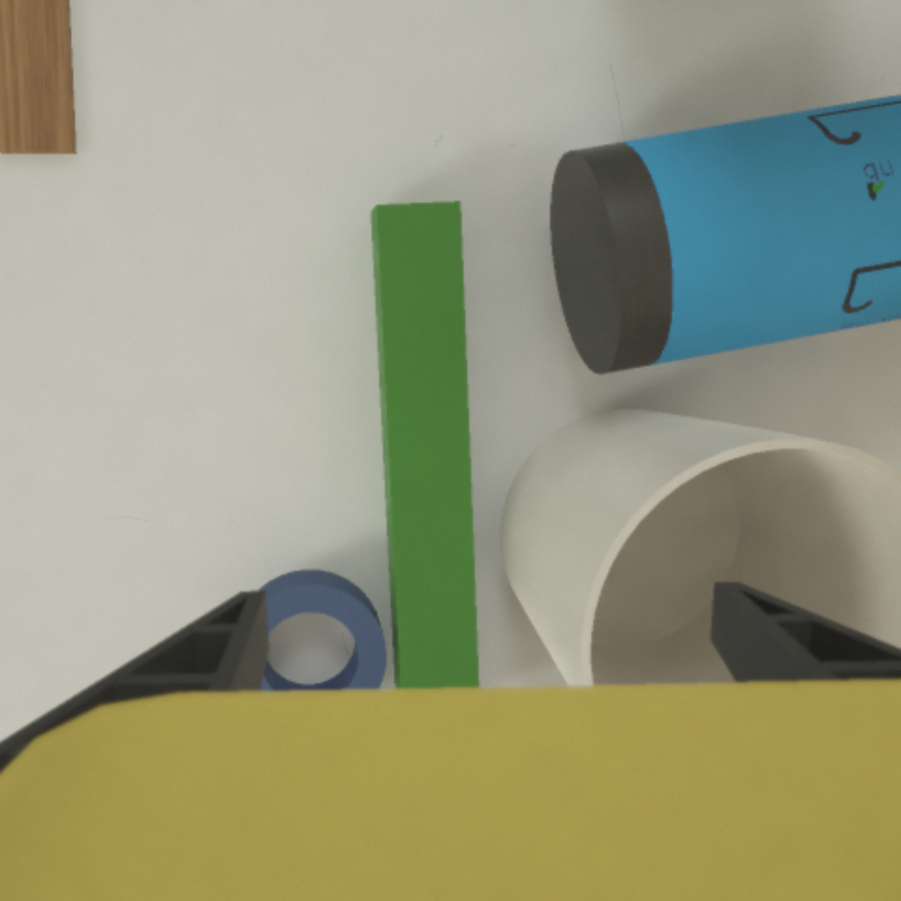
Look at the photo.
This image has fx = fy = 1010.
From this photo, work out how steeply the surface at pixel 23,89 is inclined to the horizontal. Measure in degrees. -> 0
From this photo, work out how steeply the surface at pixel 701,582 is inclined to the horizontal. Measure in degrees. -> 0
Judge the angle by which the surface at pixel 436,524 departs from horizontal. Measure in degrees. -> 0
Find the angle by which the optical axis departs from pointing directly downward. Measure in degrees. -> 12
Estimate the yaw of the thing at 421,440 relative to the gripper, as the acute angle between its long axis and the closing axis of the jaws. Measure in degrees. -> 88
